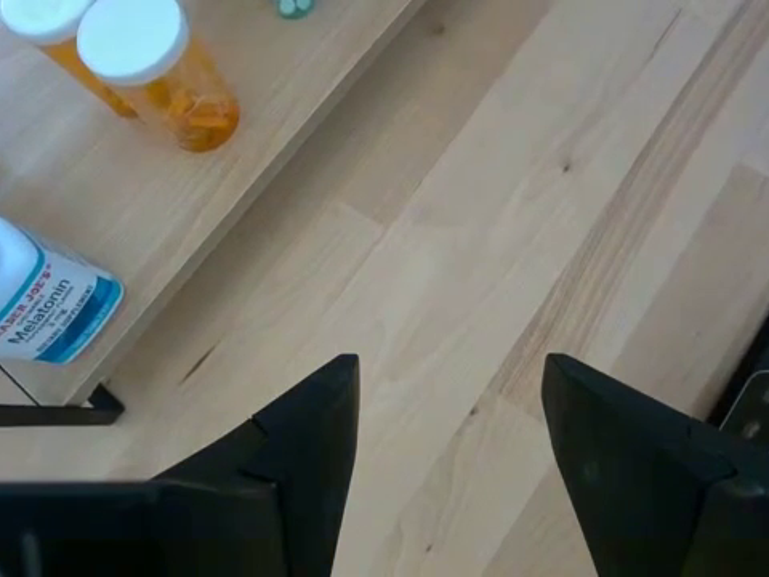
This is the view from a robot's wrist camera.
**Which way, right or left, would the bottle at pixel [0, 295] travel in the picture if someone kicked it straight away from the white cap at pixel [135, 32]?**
left

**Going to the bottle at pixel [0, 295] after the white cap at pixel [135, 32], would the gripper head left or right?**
left

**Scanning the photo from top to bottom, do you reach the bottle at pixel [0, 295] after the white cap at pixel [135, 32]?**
yes

